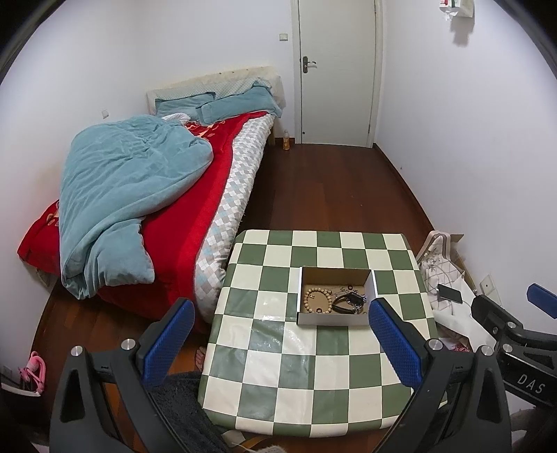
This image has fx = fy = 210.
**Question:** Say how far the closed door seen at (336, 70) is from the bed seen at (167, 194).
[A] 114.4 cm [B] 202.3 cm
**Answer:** B

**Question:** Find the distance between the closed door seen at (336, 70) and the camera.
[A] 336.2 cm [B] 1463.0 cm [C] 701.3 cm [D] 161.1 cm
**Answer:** D

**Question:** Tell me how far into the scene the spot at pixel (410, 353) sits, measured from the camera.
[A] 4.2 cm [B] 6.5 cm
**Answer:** B

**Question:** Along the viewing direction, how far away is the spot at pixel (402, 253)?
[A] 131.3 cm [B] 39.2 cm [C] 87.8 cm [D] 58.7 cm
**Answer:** D

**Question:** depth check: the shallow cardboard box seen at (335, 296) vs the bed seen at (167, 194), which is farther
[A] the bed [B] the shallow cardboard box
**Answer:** A

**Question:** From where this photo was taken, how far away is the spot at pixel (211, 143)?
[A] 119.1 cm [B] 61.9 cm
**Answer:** A

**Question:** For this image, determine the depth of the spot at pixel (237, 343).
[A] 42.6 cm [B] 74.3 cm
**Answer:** A

